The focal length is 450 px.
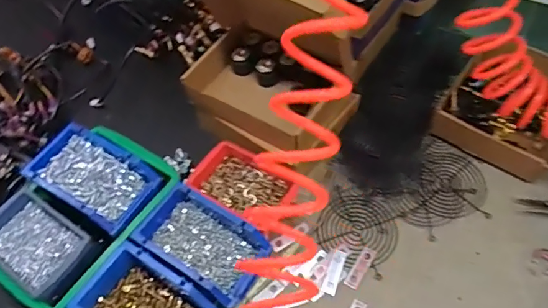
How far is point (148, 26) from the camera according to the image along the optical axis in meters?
0.84

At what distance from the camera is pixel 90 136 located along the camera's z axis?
65.3cm

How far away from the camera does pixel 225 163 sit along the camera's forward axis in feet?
2.29

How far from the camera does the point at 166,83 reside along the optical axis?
827mm

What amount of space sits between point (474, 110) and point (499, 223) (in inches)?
7.51

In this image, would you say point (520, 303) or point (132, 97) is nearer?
point (520, 303)

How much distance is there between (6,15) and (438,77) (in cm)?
90.9

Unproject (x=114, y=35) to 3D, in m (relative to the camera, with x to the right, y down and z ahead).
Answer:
(-0.314, -0.233, 0.888)

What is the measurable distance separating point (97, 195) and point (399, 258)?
0.42m

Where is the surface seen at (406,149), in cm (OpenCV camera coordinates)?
(20.7, -0.7, 70.2)

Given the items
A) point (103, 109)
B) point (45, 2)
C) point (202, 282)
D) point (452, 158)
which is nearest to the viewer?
point (202, 282)

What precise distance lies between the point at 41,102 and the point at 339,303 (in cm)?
59.5

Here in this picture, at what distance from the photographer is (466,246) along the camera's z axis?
0.63 meters

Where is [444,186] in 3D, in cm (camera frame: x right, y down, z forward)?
(25.8, 4.9, 68.1)

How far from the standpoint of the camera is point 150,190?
61.9cm

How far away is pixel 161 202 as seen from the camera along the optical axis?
2.023 ft

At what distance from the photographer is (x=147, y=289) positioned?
60.0 cm

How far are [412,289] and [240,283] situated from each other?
228 mm

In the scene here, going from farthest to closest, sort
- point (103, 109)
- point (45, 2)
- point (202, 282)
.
1. point (45, 2)
2. point (103, 109)
3. point (202, 282)

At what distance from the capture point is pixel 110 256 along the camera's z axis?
57.6 cm

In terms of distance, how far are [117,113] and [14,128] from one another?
0.17 m

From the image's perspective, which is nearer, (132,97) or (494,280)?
(494,280)

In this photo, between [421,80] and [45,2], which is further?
[45,2]
